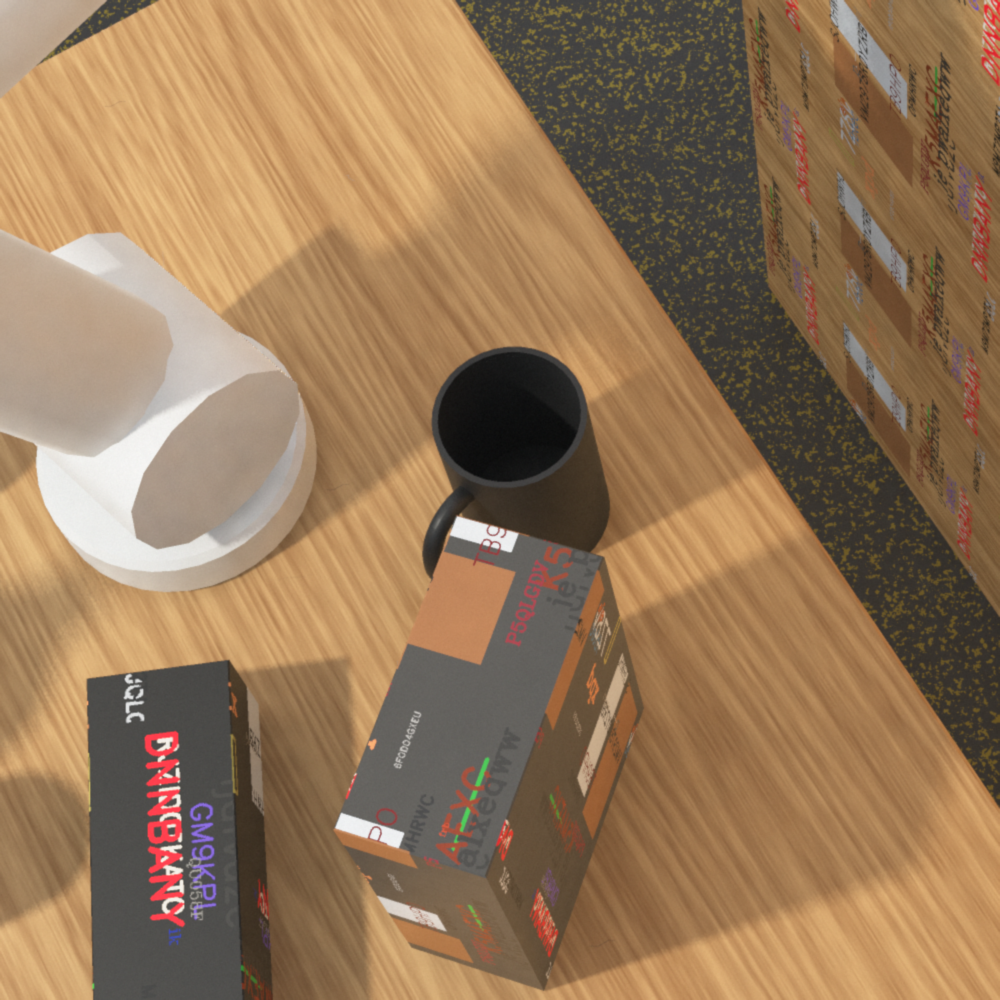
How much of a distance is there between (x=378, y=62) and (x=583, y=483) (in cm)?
32.9

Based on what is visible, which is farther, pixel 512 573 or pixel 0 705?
pixel 0 705

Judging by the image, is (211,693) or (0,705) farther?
(0,705)

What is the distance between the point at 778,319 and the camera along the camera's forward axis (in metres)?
2.184

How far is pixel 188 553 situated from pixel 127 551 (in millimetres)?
32

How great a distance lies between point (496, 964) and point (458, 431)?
0.260 meters

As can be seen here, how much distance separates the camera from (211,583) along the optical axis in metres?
1.339

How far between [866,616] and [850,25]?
0.490 metres

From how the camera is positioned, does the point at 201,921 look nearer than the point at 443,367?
Yes

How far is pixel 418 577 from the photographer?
4.367 feet

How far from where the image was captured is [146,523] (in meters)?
1.256

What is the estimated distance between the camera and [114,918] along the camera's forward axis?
3.972 ft

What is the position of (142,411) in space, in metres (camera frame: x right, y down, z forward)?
(-0.167, -0.041, 1.223)

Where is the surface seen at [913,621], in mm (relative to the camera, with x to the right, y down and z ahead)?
(324, 95, 2059)

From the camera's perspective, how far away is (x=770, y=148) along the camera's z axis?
1.960 meters

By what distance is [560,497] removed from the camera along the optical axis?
1.250 m

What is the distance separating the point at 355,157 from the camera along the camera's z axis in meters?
1.440

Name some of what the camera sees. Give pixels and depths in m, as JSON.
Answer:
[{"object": "box", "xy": [496, 752], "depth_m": 1.083}]
